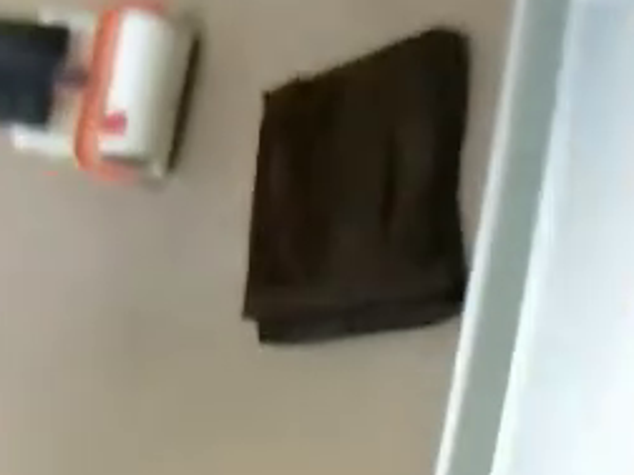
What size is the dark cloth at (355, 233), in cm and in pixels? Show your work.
Real size ≈ 16.1 cm
Endpoints: (355, 64), (355, 333)
Size in the image = 333 - 64 = 269 px
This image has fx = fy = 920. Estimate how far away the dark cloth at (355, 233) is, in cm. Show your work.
Distance = focal length · real size / size in the image = 920 · 16.1 / 269 = 55.1 cm
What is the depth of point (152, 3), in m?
0.710
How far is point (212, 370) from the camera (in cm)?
59.7
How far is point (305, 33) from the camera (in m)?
0.581
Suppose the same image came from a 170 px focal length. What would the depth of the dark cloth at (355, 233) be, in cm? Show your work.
Distance = focal length · real size / size in the image = 170 · 16.1 / 269 = 10.2 cm
